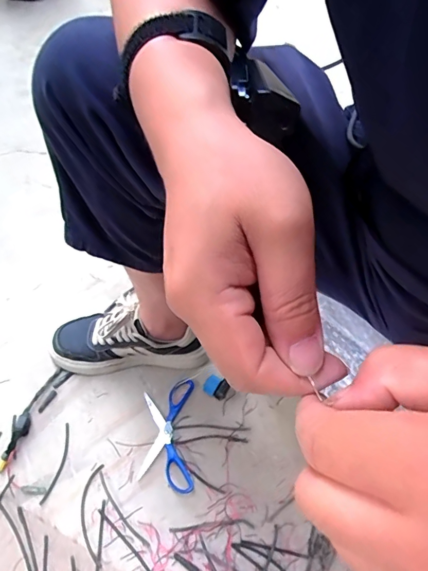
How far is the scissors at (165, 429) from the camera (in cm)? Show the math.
Edge pixels: (183, 380), (183, 494)
True span parallel to the image plane ≈ 17.9 cm
Span in pixels = 494 − 380 = 114 px
Focal length ≈ 410 px
Depth = focal length × true span ÷ span in pixels = 410 × 17.9 ÷ 114 = 64.4 cm
